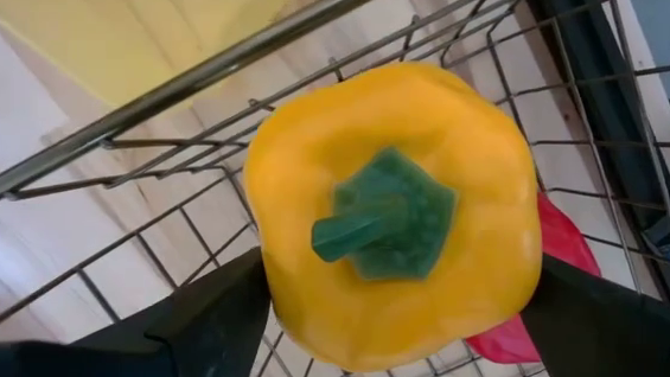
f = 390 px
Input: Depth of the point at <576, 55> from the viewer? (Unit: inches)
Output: Approximately 7.1 in.
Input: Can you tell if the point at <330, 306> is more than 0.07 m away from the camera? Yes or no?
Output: Yes.
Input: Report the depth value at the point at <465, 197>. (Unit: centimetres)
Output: Close to 7.9 cm.
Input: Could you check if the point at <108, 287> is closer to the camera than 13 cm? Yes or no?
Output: No.
